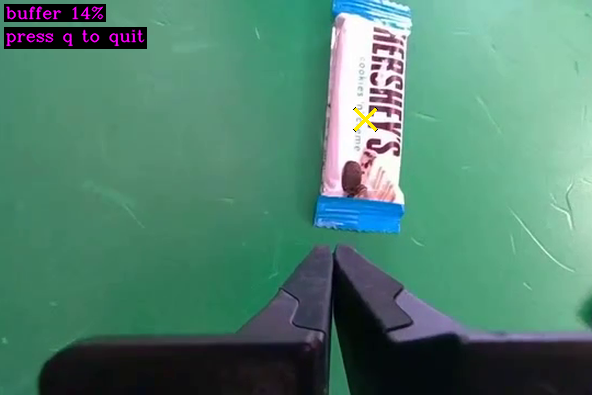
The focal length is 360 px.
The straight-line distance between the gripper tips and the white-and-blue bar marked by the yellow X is 53 mm.
